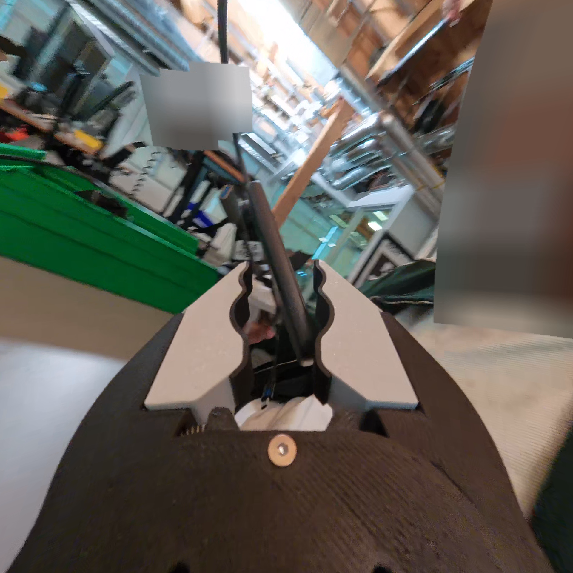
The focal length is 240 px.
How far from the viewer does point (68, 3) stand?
79.3cm

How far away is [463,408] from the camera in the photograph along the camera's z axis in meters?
0.06

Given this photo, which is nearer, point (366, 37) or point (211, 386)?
point (211, 386)

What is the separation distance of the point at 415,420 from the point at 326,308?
0.166 ft

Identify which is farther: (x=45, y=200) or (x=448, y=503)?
(x=45, y=200)

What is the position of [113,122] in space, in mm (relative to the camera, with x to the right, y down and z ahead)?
(-963, -913, 1337)

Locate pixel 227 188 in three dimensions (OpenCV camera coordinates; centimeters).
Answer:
(-4.7, -7.8, 19.1)

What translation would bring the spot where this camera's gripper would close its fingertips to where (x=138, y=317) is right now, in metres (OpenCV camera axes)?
(-0.199, 0.056, 0.169)

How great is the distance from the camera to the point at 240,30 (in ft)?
11.75

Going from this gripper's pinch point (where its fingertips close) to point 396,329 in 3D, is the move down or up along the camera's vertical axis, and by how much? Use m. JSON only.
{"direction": "down", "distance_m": 0.030}

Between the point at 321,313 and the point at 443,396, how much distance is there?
5.3cm

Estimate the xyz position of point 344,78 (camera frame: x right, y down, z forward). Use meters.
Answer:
(0.553, -1.997, 2.303)

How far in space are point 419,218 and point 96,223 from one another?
3.57 m

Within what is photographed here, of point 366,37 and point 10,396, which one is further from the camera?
point 366,37

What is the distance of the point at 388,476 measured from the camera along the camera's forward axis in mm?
47

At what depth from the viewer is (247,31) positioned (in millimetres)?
3515

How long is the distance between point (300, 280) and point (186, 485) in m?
4.96

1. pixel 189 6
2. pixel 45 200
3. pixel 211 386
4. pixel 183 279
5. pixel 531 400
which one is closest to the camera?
pixel 211 386

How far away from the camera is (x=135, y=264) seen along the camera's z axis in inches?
13.00

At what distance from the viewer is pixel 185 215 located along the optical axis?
9.735 feet

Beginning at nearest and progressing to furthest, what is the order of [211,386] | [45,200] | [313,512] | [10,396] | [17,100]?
[313,512] → [211,386] → [10,396] → [45,200] → [17,100]

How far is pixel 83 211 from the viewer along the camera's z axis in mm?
279

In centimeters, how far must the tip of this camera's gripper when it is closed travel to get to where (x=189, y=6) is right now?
537.9

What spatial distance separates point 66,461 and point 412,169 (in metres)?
3.22

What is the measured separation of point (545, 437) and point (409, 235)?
11.255ft

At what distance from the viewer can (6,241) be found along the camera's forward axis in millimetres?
266

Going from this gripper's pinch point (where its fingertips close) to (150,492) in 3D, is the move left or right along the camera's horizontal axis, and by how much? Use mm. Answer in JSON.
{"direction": "left", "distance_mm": 25}
